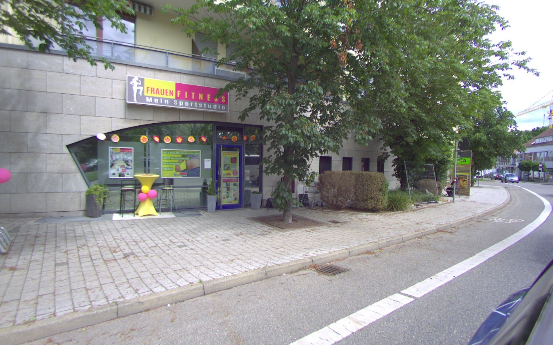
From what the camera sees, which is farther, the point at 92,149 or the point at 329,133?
the point at 92,149

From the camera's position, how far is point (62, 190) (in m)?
7.67

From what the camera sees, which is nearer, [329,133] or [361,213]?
[329,133]

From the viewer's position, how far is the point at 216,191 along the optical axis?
9145 mm

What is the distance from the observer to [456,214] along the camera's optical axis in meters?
10.5

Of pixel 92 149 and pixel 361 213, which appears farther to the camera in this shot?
pixel 361 213

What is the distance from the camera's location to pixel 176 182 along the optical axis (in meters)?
9.05

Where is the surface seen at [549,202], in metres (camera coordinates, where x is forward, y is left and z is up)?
(14.95, -14.48, -1.68)

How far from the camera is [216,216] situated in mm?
8367

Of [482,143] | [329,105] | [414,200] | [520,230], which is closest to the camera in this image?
[329,105]

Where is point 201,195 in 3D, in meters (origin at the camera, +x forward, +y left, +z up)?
(9.62, 2.39, -0.85)

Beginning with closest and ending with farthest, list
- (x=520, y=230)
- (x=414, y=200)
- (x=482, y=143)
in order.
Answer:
(x=520, y=230) < (x=414, y=200) < (x=482, y=143)

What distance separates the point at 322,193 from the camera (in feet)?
34.9

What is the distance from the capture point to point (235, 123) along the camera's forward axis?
9.93m

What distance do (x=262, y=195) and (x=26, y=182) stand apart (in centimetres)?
662

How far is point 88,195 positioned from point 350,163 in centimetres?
1048

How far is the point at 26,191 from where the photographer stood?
738cm

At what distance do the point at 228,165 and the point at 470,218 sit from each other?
8342mm

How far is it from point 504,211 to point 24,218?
16374mm

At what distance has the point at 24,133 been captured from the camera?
24.0 feet

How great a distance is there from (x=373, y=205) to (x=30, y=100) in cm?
1065

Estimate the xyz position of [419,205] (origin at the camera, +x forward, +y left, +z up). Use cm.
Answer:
(1230, -632, -149)

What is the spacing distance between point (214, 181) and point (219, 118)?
2015 mm
